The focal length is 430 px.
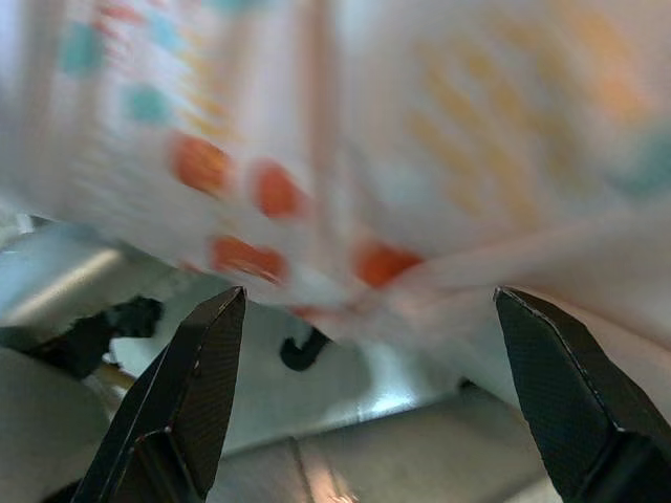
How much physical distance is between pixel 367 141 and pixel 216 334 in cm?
5.5

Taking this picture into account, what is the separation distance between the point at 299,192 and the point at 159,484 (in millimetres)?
72

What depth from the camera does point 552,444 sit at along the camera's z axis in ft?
0.273

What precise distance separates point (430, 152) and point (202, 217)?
0.074 metres

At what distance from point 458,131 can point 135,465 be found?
8.4 cm

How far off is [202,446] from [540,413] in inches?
2.65

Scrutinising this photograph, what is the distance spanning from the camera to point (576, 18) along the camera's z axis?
0.073 meters

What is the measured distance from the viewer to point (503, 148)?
0.088 m

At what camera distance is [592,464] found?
7.1cm

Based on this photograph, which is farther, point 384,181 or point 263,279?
point 263,279

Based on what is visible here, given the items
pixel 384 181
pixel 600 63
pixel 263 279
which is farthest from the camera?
pixel 263 279

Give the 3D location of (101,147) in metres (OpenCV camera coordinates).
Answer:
(-0.079, -0.034, 0.143)

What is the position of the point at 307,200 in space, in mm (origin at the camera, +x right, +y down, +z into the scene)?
(-8, -12, 114)

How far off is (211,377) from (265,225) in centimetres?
5.5

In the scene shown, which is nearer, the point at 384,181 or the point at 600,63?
the point at 600,63

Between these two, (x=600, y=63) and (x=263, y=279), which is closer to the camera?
(x=600, y=63)

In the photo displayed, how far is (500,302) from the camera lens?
10.5 centimetres

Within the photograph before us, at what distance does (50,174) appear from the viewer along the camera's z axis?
0.154 meters

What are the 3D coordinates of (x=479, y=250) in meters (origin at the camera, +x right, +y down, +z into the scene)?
(0.035, 0.001, 0.104)

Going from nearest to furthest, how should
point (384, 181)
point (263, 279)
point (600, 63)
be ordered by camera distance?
point (600, 63)
point (384, 181)
point (263, 279)

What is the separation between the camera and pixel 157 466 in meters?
0.068

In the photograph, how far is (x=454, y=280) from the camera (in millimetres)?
111

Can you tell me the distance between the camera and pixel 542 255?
0.097m
